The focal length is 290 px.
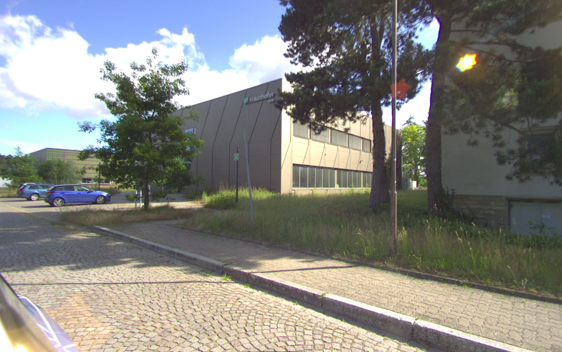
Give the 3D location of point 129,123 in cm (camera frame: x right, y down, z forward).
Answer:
(-572, -194, 1139)

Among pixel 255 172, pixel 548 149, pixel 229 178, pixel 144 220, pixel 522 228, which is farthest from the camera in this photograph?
pixel 229 178

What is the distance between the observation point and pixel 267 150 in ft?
82.5

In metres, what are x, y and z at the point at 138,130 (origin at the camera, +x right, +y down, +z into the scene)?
(-5.59, -1.76, 11.85)

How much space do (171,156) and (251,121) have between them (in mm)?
14501

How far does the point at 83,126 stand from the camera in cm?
1182

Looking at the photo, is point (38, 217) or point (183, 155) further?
point (38, 217)

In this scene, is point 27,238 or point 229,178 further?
point 229,178

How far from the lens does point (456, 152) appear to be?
52.1 ft

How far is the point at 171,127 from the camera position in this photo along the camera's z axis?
507 inches

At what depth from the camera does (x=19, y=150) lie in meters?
34.4

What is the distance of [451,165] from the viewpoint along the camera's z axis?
16.0 meters

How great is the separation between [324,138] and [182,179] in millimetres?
18539

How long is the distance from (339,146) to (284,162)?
9514 mm

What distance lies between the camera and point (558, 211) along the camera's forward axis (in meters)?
13.4

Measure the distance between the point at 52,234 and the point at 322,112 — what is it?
9.56 meters

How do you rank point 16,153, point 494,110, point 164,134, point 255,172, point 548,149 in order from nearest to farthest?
point 494,110 → point 548,149 → point 164,134 → point 255,172 → point 16,153

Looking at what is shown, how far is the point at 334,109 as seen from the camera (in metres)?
10.6

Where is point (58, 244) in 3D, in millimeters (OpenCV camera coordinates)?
(-5518, 1697, 7398)

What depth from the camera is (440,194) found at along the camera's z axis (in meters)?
13.0

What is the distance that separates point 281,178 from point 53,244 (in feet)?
58.6

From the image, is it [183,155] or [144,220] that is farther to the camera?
[183,155]

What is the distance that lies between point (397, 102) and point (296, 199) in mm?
15356
